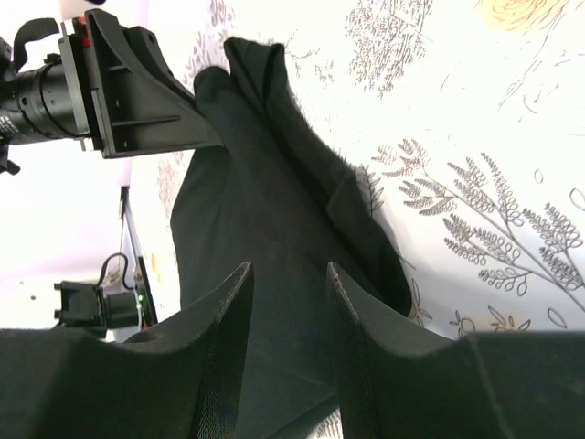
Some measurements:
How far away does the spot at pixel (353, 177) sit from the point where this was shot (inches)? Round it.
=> 7 inches
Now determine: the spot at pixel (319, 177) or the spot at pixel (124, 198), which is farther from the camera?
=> the spot at pixel (124, 198)
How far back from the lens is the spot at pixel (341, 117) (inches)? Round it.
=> 8 inches
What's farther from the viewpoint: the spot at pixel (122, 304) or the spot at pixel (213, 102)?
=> the spot at pixel (122, 304)
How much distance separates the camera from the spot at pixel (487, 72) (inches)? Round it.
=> 5 inches
